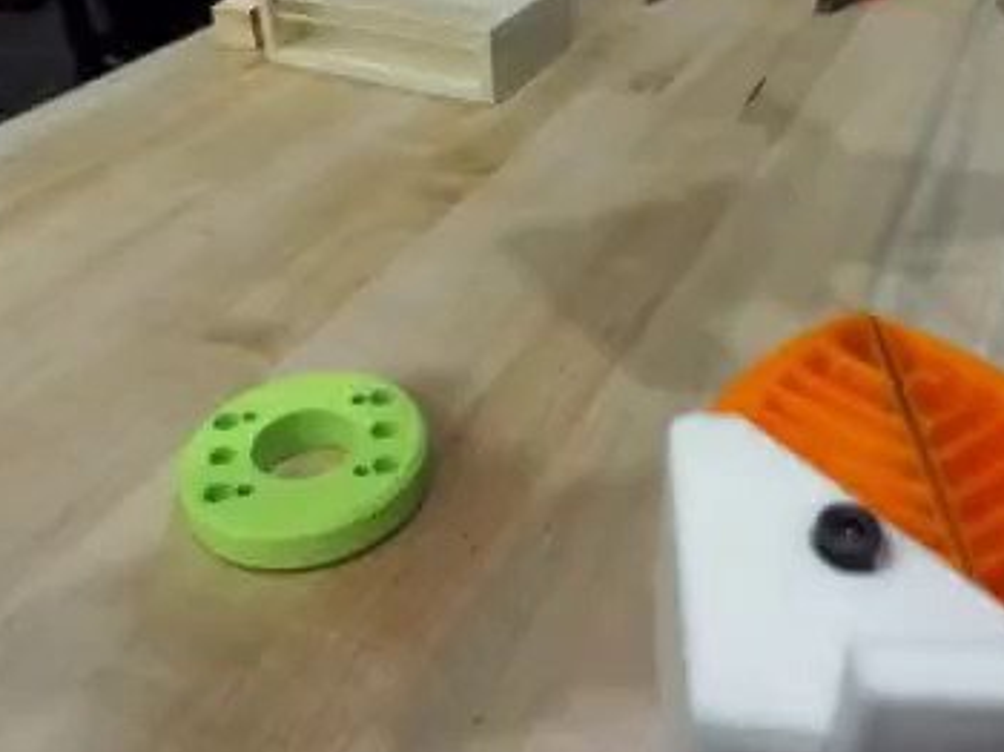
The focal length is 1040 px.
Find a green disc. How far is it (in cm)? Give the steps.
Position in the image: (305, 454)
Opposite edges: (182, 470), (423, 470)
Size in pixels = 423 - 182 = 241 px
Real size ≈ 8.5 cm
Distance = focal length × real size / size in pixels = 1040 × 8.5 / 241 = 36.7 cm
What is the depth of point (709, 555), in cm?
12.0
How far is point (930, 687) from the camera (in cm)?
9.1
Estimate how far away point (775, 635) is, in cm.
10.9
